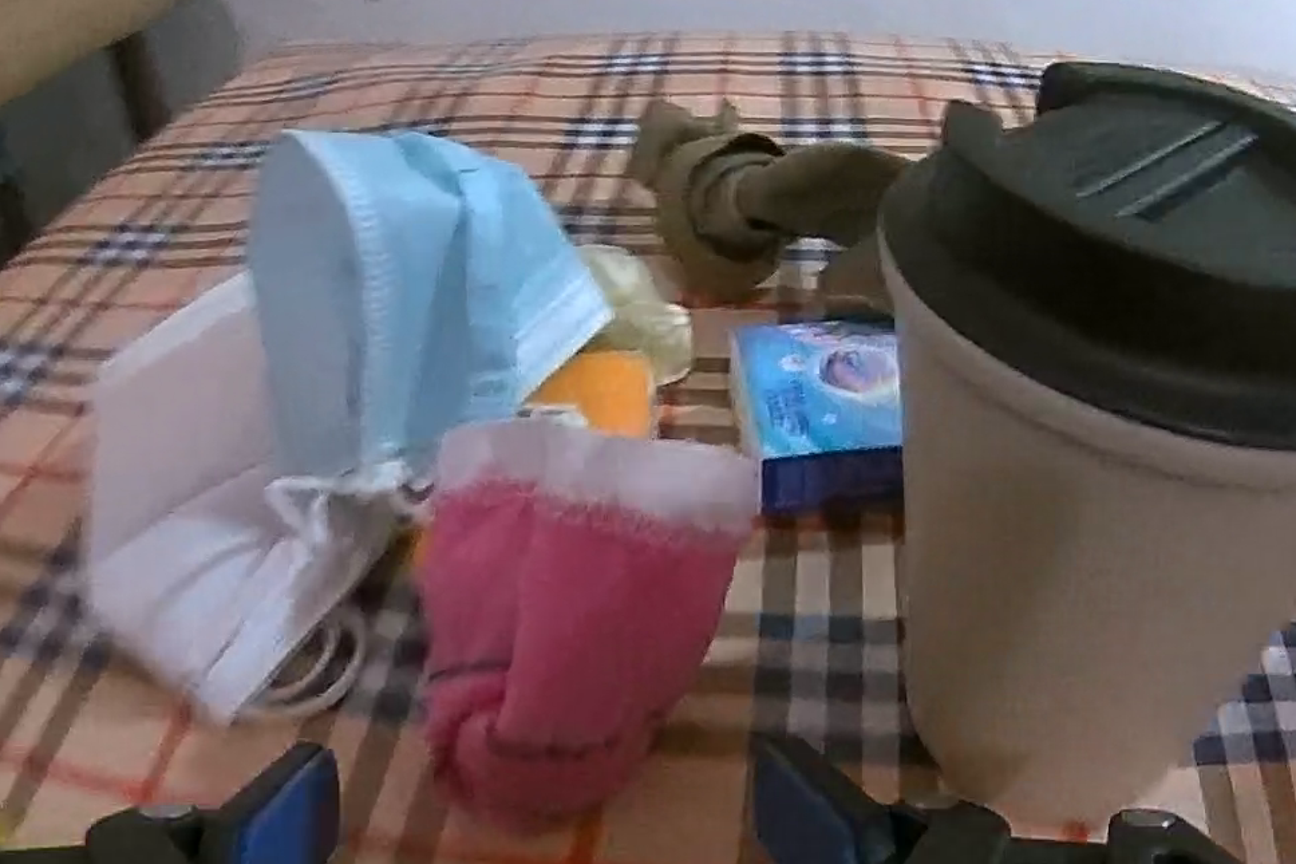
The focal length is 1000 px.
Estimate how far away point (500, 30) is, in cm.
99.5
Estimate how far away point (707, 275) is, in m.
0.29
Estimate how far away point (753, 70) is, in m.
0.48
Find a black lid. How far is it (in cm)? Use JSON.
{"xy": [1184, 255], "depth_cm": 9.2}
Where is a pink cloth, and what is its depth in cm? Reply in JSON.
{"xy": [581, 556], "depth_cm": 17.0}
